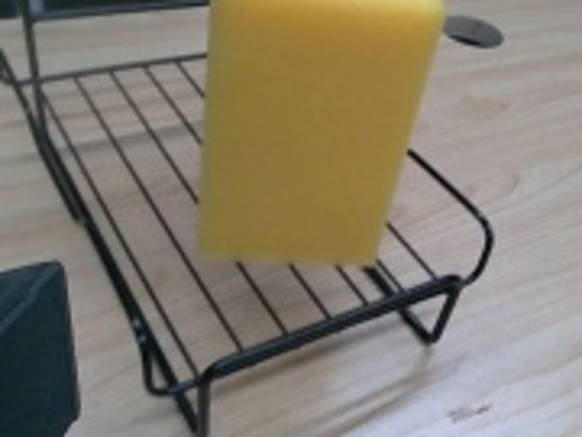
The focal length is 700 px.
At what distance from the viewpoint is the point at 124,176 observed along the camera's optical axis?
1.157ft

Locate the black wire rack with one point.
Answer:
[121, 208]

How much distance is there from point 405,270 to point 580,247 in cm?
10.1

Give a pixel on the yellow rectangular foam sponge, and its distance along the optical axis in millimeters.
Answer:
[321, 101], 224 millimeters

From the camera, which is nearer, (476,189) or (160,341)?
(160,341)

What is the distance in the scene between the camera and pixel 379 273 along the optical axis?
319 millimetres

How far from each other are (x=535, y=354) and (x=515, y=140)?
16.6 centimetres

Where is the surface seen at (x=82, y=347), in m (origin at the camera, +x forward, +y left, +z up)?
(0.273, 0.080, -0.050)

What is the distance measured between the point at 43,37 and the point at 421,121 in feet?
0.774

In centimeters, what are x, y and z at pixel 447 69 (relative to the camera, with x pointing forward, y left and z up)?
(47.7, -10.7, 10.0)

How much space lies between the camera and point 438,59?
486 millimetres

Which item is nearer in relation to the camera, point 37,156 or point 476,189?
point 37,156

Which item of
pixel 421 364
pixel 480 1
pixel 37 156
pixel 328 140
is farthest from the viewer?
pixel 480 1

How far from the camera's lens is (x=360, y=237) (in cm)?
26.3

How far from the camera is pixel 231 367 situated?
0.745 ft

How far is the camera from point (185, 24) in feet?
1.562

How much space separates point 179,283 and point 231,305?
0.025m

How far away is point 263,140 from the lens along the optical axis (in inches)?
9.12

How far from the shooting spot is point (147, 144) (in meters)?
0.374
